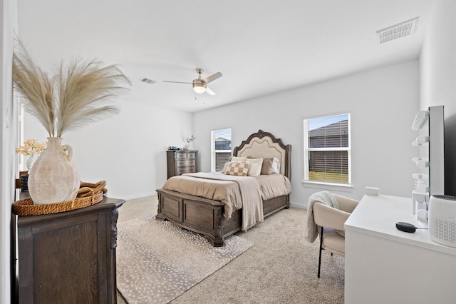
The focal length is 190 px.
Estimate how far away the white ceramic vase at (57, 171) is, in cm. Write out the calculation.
Edges: (54, 136), (54, 203)
Real size ≈ 32.8 cm
Size in pixels = 203 - 136 = 67 px
Depth = focal length · real size / size in pixels = 190 · 32.8 / 67 = 93.0 cm
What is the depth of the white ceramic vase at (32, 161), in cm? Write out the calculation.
Edges: (40, 152), (28, 170)
Real size ≈ 19.5 cm
Size in pixels = √((40 - 28)² + (170 - 152)²) = 22 px
Depth = focal length · real size / size in pixels = 190 · 19.5 / 22 = 168.4 cm
